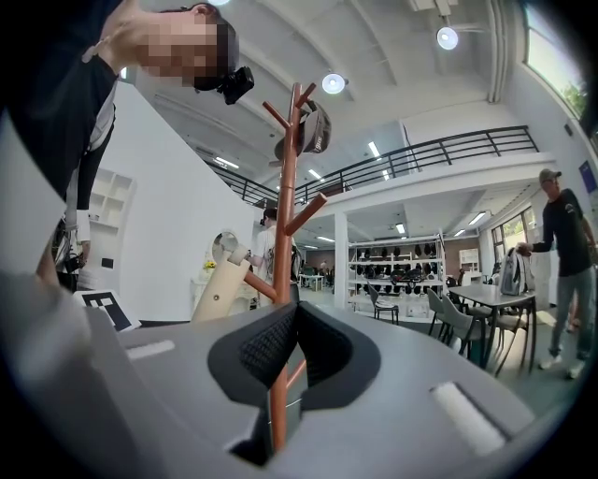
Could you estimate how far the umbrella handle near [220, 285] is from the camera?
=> 12.6 cm
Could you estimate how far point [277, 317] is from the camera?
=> 8.3 cm
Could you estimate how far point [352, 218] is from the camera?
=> 375.2 cm
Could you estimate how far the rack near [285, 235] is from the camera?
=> 25.8 cm
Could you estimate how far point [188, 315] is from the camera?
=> 140.8 cm
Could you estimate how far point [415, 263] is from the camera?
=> 244.4 cm
